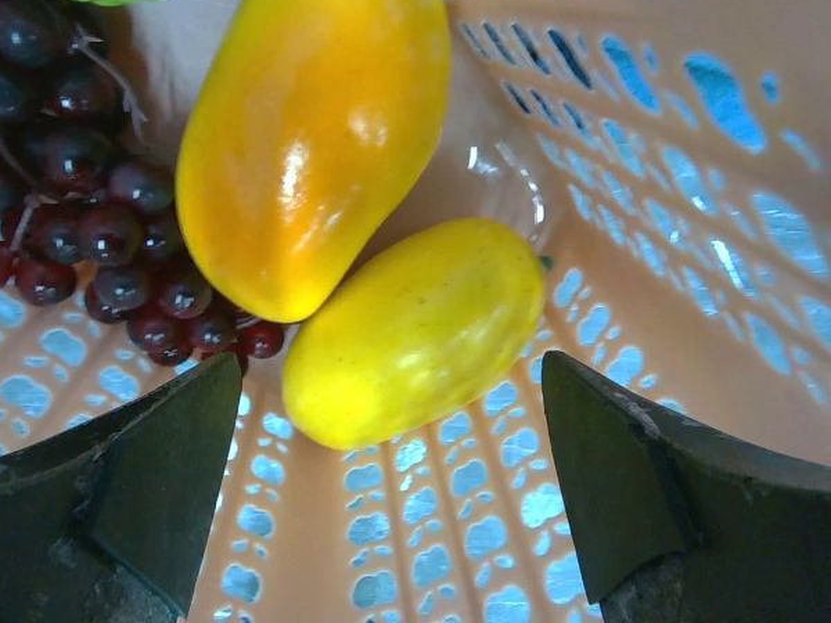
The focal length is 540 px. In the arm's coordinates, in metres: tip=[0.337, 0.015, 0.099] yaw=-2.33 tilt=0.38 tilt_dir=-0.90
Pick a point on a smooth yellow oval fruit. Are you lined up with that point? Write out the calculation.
Smooth yellow oval fruit: pixel (312, 132)
Going straight down, the gripper lands at: (382, 295)
Offset right in the image ≈ -0.018 m
Offset up in the image ≈ 0.056 m
Image right, in the arm's axes = (cos(yaw), sin(yaw)) = (cos(-2.33), sin(-2.33)) = (-0.688, -0.725)
Image up, in the arm's axes = (-sin(yaw), cos(yaw)) = (0.725, -0.688)
Move = offset right × image right + offset up × image up = -0.018 × (-0.688, -0.725) + 0.056 × (0.725, -0.688) = (0.053, -0.025) m
Target = tip + move = (0.337, 0.015) + (0.053, -0.025) = (0.390, -0.010) m
Distance to move = √(0.053² + (-0.025)²) = 0.059 m
Lined up (within 0.02 m)? 0.059 ≥ 0.02, so no
